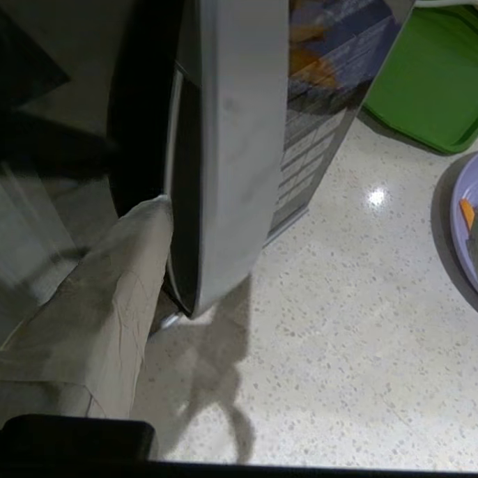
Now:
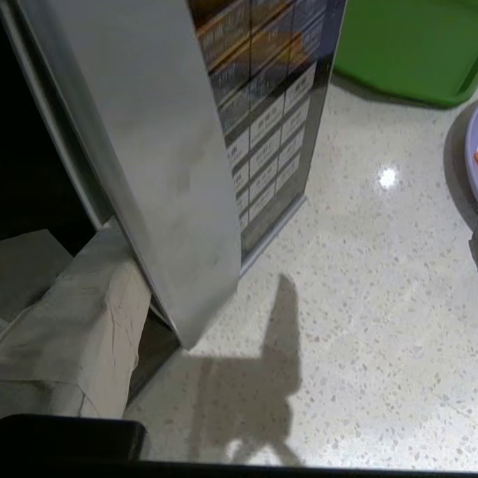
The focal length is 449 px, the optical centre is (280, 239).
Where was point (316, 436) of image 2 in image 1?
[276, 416]
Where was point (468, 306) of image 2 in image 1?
[427, 331]
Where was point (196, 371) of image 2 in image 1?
[184, 341]
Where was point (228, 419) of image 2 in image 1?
[203, 387]
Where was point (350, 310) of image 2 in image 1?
[325, 314]
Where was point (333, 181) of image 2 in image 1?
[333, 198]
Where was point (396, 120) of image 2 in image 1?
[398, 155]
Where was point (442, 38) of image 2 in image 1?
[453, 90]
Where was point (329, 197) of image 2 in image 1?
[327, 212]
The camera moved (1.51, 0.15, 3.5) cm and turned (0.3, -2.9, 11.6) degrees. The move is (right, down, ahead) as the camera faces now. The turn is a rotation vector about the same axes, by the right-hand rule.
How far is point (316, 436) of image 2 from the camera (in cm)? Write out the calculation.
Match in image 1: (276, 416)
Lens distortion: small
Corrected for the turn = (276, 416) rotated by (-0.3, 2.9, -11.6) degrees = (335, 414)
Shift in y = 414 − 436 = -22 px
Pixels from centre = 414 − 239 = 175 px
Depth = (focal length × move down − pixels from centre × move ahead) / shift = (449 × 0.15 − 175 × 3.5) / (-22) = (67.35 − 612.5) / (-22) = -545.15 / (-22) = 24.8 cm
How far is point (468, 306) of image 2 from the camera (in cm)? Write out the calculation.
Match in image 1: (427, 331)
Lens distortion: small
Corrected for the turn = (427, 331) rotated by (-0.3, 2.9, -11.6) degrees = (469, 301)
Shift in y = 301 − 306 = -5 px, too small to triangulate
Estimated depth ≈ 29.1 cm
